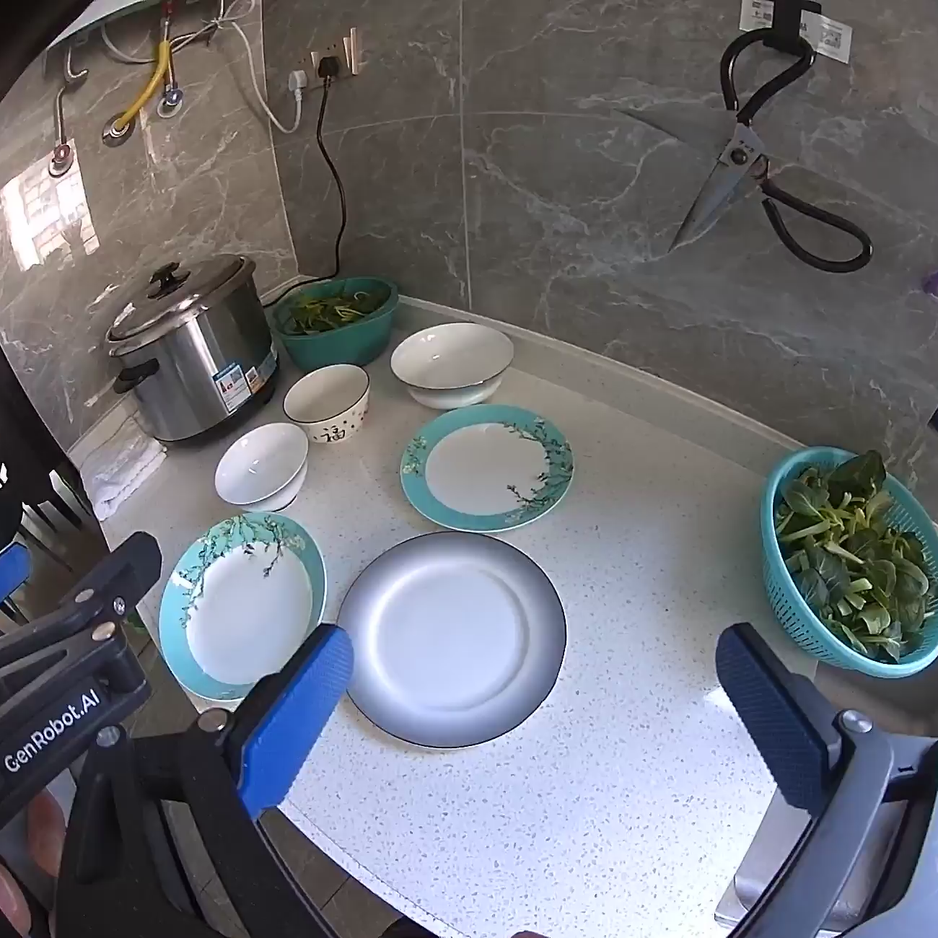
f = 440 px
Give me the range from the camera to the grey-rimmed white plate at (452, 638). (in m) 0.331 m.
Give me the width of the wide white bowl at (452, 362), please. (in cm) 14.2 cm.
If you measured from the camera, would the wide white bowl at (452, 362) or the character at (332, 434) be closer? The character.
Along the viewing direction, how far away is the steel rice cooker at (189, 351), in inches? 14.4 in.
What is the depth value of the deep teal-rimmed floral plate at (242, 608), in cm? 33.5 cm.
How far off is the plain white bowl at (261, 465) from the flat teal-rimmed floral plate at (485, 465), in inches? 10.4 in.
